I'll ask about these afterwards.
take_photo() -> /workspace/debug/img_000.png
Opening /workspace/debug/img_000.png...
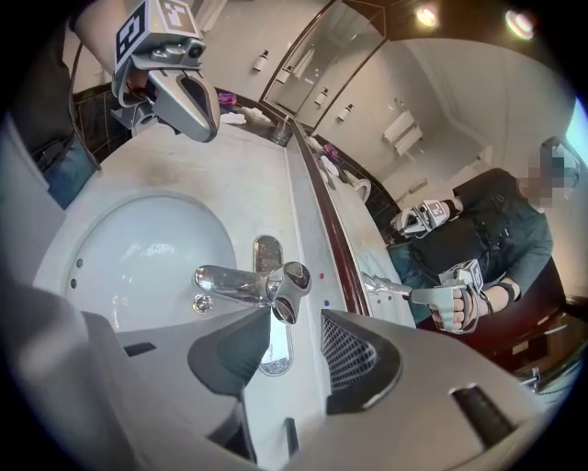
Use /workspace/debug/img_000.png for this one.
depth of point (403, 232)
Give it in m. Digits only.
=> 0.358
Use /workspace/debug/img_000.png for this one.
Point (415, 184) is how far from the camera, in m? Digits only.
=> 1.199
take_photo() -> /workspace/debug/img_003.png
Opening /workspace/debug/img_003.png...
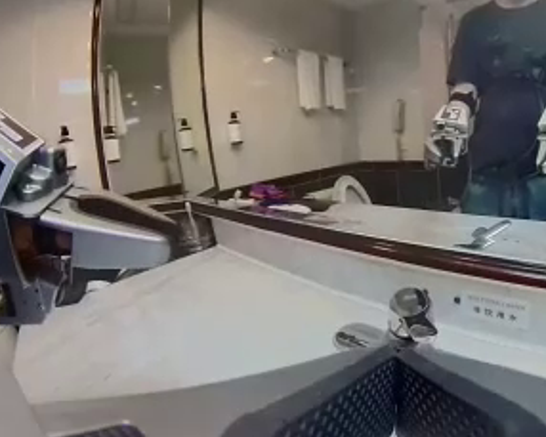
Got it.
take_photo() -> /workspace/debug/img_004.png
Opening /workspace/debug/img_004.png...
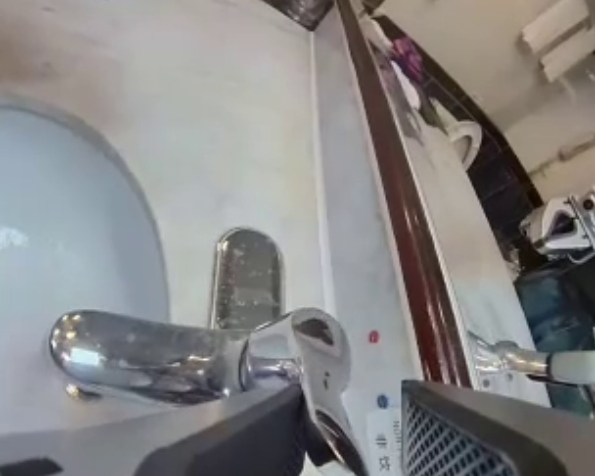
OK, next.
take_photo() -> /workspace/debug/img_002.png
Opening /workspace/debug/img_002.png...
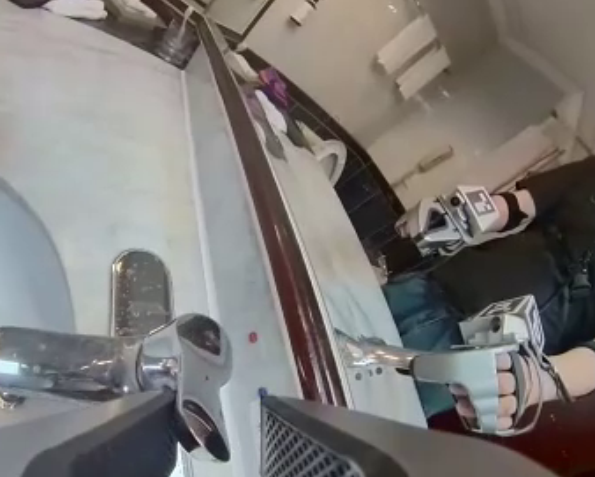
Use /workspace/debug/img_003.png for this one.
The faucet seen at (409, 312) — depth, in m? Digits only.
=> 0.296
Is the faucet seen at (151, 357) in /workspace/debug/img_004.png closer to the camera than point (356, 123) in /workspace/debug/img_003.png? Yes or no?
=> Yes.
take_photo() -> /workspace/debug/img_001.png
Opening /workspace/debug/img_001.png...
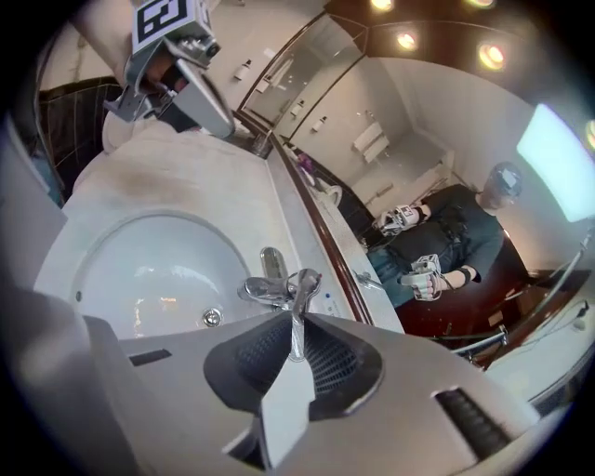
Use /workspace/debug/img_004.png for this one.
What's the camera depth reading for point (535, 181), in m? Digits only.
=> 1.285
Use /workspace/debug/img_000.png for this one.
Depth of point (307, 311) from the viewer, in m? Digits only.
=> 0.269
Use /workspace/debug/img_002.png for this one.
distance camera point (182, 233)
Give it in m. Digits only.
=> 0.317
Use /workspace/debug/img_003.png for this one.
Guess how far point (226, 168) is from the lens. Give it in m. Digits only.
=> 1.606
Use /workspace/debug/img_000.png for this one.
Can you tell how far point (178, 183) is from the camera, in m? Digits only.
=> 0.263
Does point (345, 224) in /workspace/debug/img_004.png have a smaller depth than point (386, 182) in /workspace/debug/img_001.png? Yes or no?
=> Yes.
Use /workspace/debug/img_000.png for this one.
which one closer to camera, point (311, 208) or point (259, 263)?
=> point (259, 263)
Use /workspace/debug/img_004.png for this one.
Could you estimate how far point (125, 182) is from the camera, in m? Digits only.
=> 0.259
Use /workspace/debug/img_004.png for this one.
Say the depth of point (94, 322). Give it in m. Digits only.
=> 0.115
